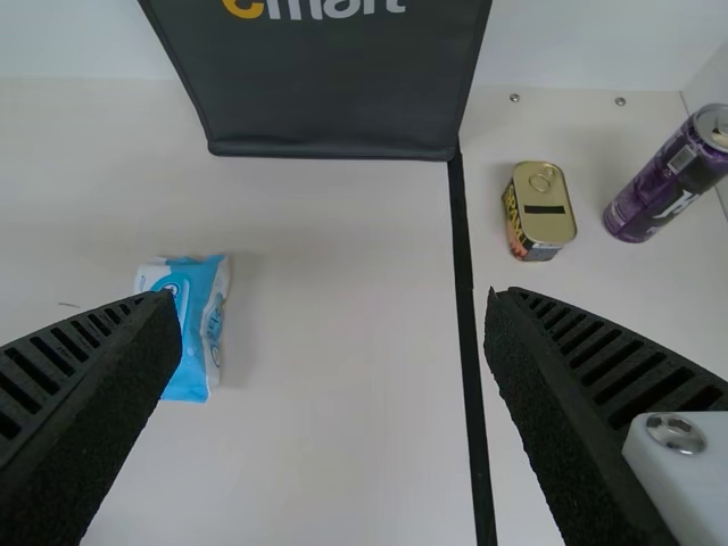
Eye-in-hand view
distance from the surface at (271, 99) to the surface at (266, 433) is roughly 13.3 inches
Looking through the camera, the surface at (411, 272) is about 19.0 inches away.
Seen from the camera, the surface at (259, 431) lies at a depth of 16.2 inches.
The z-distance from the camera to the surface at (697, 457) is 2.3 inches.
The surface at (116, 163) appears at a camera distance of 21.2 inches.
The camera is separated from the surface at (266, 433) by 16.2 inches.
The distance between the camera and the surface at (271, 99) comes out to 18.6 inches.
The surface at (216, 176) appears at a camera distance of 21.0 inches.
